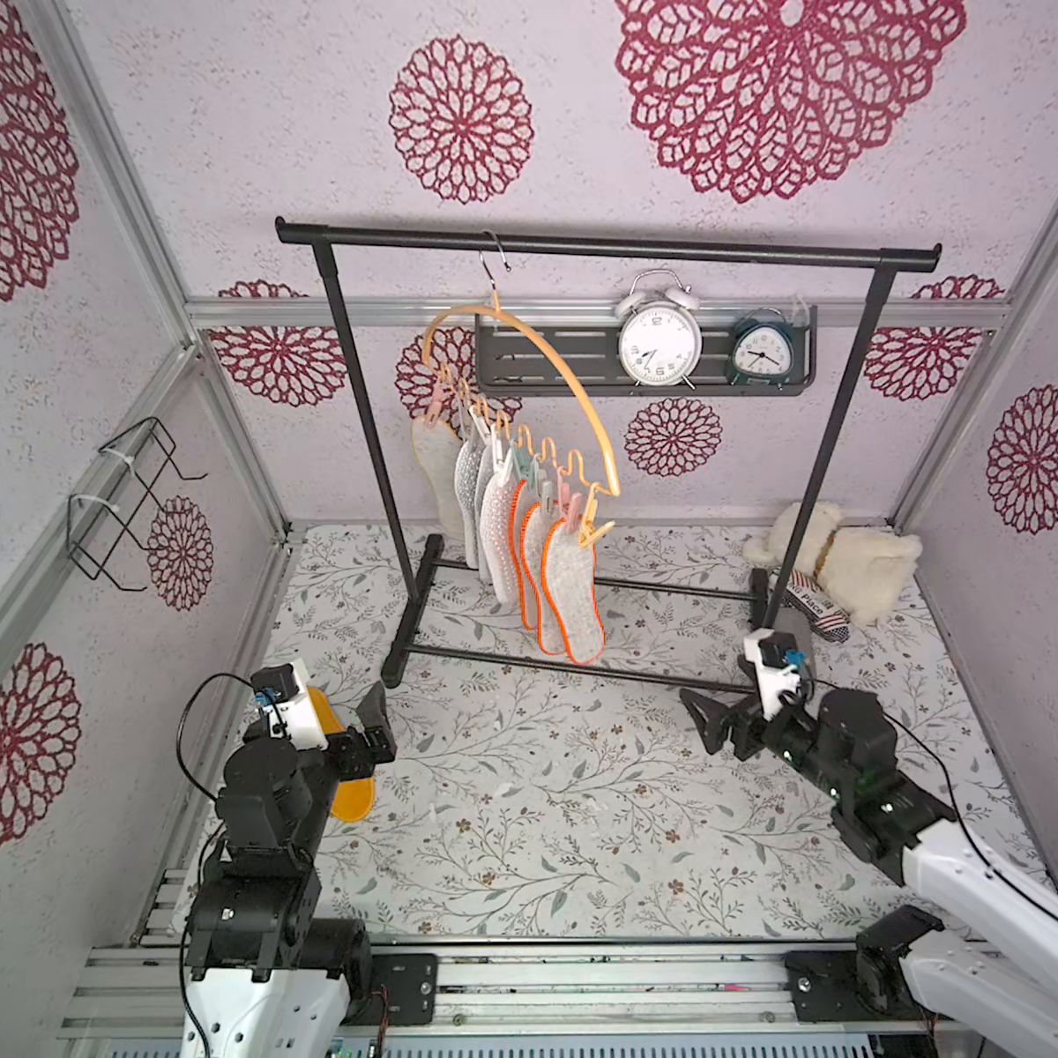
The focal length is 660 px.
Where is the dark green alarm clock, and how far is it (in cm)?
(763, 351), 91.7 cm
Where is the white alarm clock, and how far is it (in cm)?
(658, 344), 88.7 cm
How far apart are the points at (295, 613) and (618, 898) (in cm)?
68.7
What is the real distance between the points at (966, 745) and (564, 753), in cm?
58.9
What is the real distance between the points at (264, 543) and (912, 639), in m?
1.179
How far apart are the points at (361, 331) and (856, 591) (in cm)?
86.7
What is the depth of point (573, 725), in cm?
97.6
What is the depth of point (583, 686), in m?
1.019
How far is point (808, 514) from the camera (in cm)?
83.0
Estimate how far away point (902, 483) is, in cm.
121.3
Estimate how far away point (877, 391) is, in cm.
107.5
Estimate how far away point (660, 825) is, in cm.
88.2
